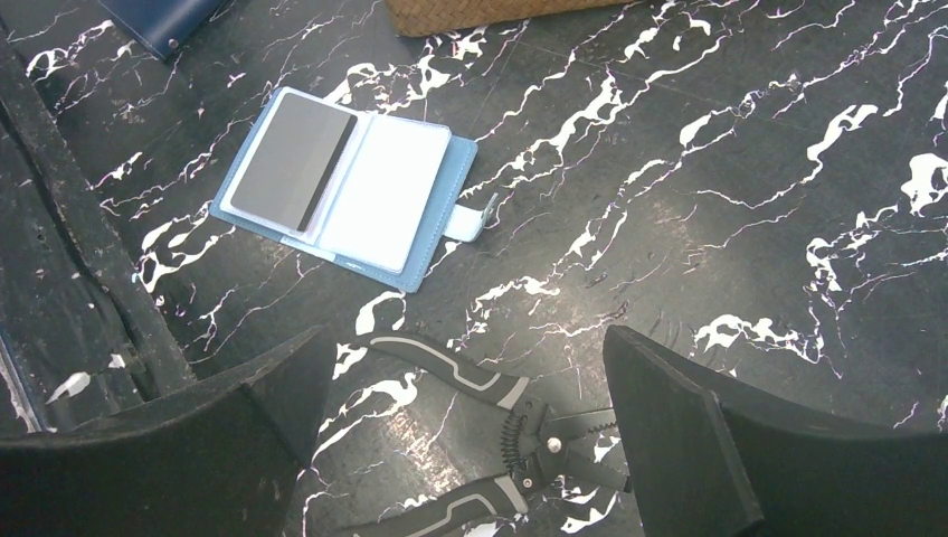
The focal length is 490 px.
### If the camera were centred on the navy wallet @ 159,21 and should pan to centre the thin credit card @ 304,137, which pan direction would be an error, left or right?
left

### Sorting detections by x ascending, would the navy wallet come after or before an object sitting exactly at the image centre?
before

